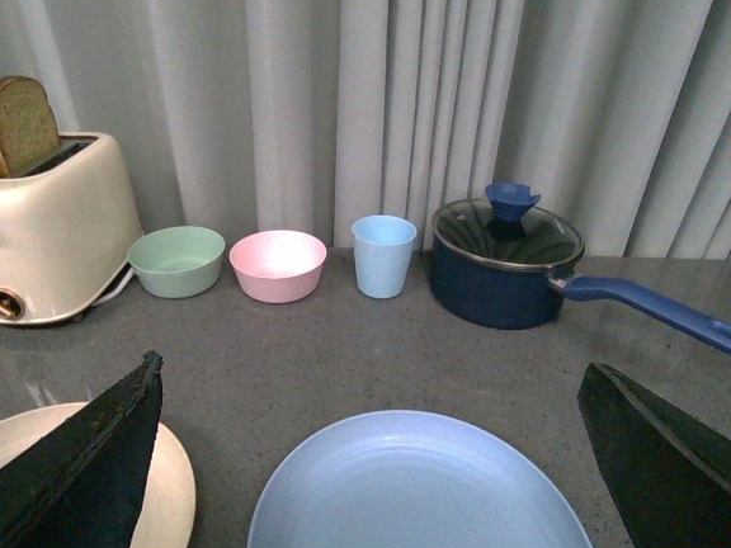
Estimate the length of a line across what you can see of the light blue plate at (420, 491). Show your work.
Real size ≈ 20.7 cm
Opposite edges: (265, 485), (555, 485)
Size in the image = 555 − 265 = 290 px
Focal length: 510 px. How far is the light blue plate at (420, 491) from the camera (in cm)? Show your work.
Distance = focal length × real size ÷ size in the image = 510 × 20.7 ÷ 290 = 36.4 cm
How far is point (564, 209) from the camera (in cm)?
67.5
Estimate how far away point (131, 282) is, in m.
0.62
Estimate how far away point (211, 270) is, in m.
0.60
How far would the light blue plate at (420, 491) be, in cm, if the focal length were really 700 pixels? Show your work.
Distance = focal length × real size ÷ size in the image = 700 × 20.7 ÷ 290 = 50.0 cm
